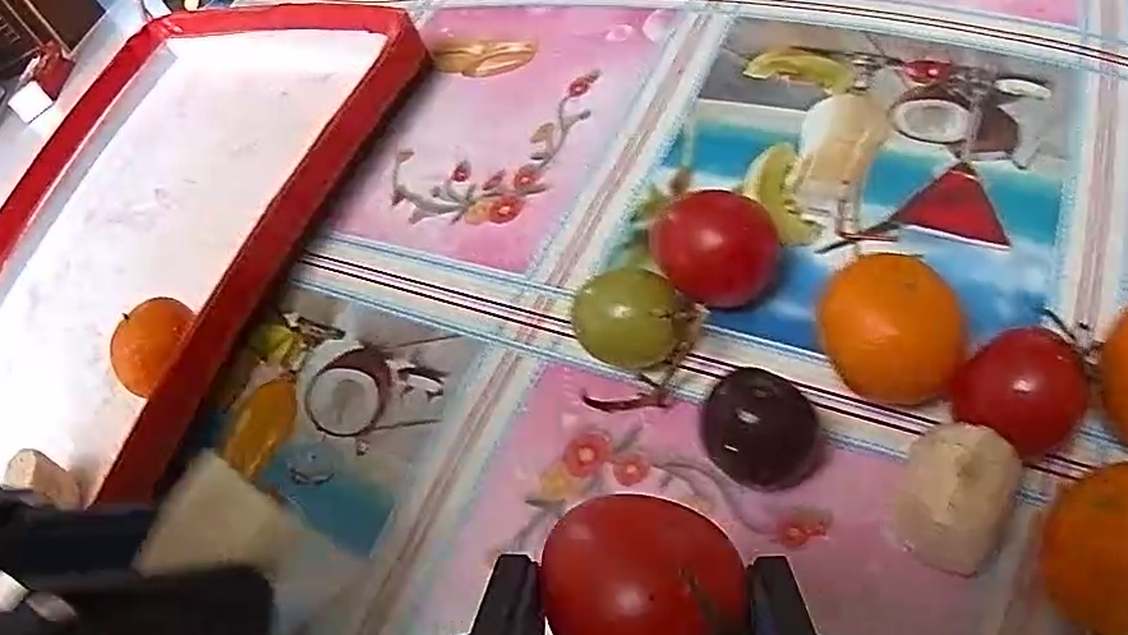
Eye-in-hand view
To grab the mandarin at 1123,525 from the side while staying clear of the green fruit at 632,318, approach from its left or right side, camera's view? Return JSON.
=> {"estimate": "right"}
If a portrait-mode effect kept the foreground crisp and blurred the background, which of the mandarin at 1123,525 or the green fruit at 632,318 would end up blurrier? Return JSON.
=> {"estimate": "the green fruit"}
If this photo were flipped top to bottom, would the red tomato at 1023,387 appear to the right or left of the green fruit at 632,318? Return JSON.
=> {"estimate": "right"}
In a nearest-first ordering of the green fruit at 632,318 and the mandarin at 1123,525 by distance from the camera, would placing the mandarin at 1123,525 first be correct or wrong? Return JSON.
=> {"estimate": "correct"}
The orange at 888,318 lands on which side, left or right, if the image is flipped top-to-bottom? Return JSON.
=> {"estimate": "right"}
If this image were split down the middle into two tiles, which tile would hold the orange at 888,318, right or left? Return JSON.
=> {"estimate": "right"}
